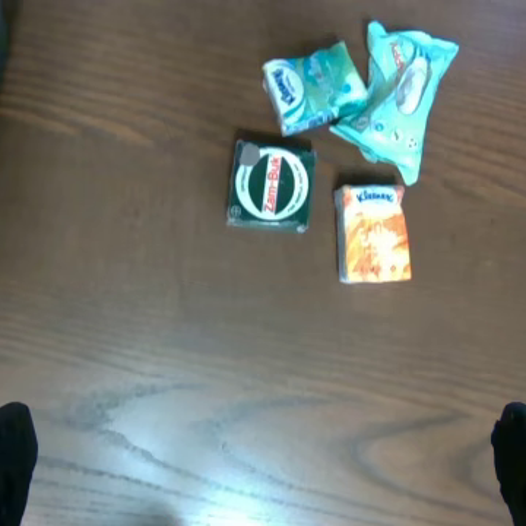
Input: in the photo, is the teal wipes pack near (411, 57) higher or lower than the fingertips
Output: Higher.
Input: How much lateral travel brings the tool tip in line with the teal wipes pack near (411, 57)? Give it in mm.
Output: 115 mm right.
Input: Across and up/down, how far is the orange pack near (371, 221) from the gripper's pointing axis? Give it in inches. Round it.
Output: 3 in right and 2 in down.
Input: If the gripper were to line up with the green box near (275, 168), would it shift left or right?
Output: Right.
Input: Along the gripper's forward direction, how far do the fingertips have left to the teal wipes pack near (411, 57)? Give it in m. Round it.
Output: 0.33 m.
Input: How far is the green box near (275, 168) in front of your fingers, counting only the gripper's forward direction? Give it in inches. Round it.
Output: 11 in.
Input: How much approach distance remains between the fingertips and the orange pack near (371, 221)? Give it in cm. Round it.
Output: 26 cm.
